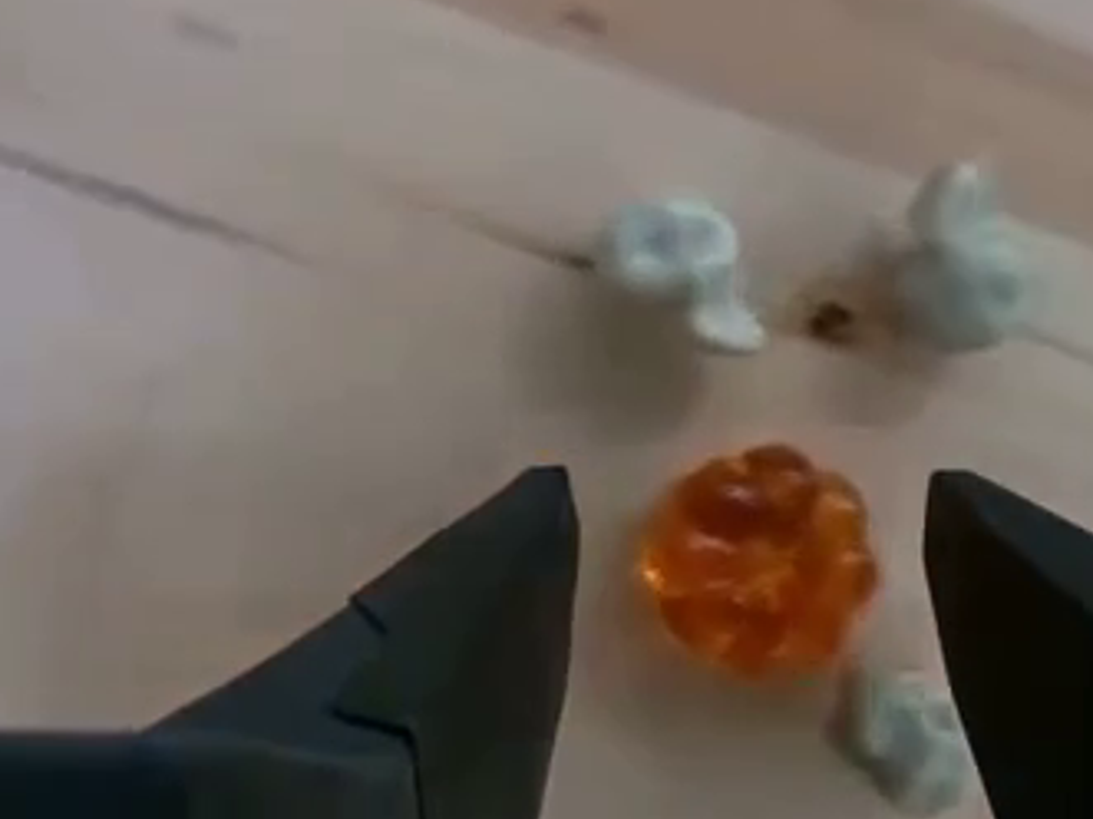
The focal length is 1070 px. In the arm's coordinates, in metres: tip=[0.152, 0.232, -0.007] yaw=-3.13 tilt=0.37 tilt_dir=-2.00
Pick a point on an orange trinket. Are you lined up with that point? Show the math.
Orange trinket: at (757, 556)
Spot straight below the gripper: (766, 525)
Error right in the image ≈ -0.002 m
Error up in the image ≈ -0.002 m
Image right, in the arm's axes = (cos(yaw), sin(yaw)) = (cos(-3.13), sin(-3.13)) = (-1.000, -0.012)
Image up, in the arm's axes = (-sin(yaw), cos(yaw)) = (0.012, -1.000)
Move = error right · image right + error up · image up = -0.002 · (-1.000, -0.012) + (-0.002) · (0.012, -1.000) = (0.002, 0.002) m
Goal = tip + move = (0.152, 0.232) + (0.002, 0.002) = (0.154, 0.234) m
Distance to move = √(0.002² + 0.002²) = 0.003 m
Lined up (within 0.02 m)? 0.003 < 0.02, so yes
